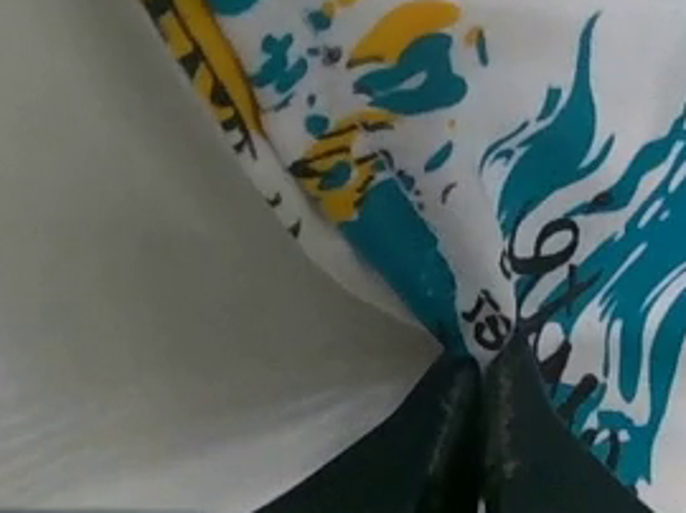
| further back: the spot at (x=542, y=214) or the spot at (x=468, y=473) | spot at (x=542, y=214) |
| camera-to-spot at (x=616, y=179) distance (cm) | 13.3 |
| shallower of the spot at (x=453, y=239) and the spot at (x=471, y=430) | spot at (x=471, y=430) |
| the spot at (x=280, y=229) camera distance (cm) | 12.4 |
| the spot at (x=471, y=148) distance from viewpoint (cm) | 12.3 |
| measured distance the spot at (x=468, y=473) to the spot at (x=280, y=229) (cm) | 4.5 |
